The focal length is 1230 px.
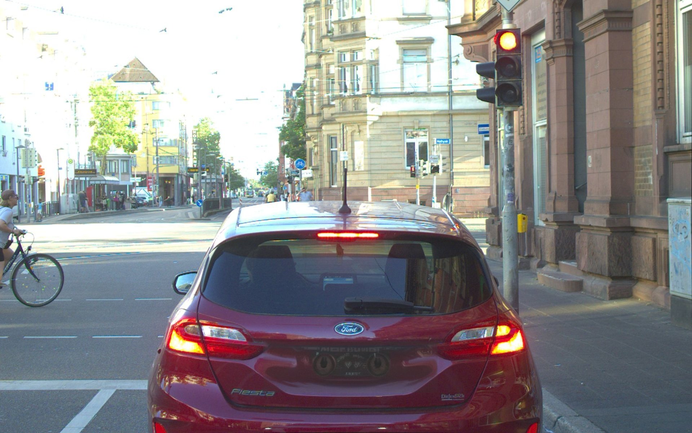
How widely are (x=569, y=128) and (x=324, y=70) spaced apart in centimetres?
6117

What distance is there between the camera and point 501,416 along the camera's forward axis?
16.1 ft

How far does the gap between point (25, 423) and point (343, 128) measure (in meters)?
62.2

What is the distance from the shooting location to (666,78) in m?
14.4

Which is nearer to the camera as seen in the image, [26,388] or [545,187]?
[26,388]

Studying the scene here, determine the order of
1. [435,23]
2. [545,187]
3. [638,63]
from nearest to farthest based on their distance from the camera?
1. [638,63]
2. [545,187]
3. [435,23]

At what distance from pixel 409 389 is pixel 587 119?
1368 centimetres

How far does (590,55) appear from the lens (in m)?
18.1

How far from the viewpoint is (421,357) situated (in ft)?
15.9

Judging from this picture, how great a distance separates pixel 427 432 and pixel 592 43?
12195 mm

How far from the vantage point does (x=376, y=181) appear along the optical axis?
6360 centimetres

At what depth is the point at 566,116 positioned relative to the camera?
1820 centimetres

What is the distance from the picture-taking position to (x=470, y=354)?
16.4 ft

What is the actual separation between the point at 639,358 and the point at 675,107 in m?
4.74

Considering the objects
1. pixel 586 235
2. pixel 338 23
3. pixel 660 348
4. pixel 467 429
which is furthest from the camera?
pixel 338 23

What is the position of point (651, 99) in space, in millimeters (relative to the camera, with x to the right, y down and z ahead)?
(3709, -1344, 14860)

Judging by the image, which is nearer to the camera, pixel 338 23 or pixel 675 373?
pixel 675 373

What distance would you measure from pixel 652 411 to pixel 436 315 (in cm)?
379

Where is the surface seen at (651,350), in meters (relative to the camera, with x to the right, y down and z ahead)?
(2.71, 1.21, 10.87)

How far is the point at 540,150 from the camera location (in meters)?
20.5

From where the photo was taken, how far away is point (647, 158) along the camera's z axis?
15.1 metres

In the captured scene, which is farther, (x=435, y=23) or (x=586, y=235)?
(x=435, y=23)

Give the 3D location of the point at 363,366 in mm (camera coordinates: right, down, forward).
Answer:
(78, 600, 4848)
